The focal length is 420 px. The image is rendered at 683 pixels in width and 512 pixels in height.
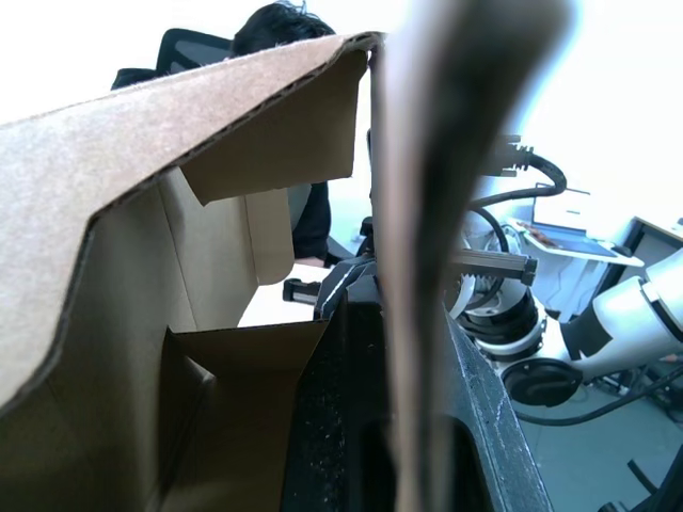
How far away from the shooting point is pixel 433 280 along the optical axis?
74mm

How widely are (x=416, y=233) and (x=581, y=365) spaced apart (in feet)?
1.146

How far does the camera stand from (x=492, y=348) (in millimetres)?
350

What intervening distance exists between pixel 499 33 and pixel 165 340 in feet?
0.467

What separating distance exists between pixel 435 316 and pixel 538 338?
0.318m

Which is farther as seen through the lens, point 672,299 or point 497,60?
point 672,299

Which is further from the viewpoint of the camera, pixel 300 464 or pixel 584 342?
pixel 584 342

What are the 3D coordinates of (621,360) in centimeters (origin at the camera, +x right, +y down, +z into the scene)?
(23.0, 8.6, 34.1)

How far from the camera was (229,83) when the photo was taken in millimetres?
53

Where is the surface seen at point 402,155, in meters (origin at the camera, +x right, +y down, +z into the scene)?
(0.011, -0.018, 0.075)

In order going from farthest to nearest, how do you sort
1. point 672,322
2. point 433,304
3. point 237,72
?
point 672,322, point 433,304, point 237,72

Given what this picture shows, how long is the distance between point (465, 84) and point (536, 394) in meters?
0.353

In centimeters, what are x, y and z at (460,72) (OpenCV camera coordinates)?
(1.8, -2.8, 6.4)

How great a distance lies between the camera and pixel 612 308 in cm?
34.9

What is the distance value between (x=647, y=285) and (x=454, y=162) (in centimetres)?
35.5

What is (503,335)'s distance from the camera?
0.343 m

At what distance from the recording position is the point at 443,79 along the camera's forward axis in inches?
2.47

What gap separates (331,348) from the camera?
0.075 metres

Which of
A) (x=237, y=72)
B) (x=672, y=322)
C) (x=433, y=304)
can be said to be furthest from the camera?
(x=672, y=322)

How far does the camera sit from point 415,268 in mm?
73

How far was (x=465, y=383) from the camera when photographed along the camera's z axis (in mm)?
62

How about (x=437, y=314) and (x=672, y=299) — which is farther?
(x=672, y=299)
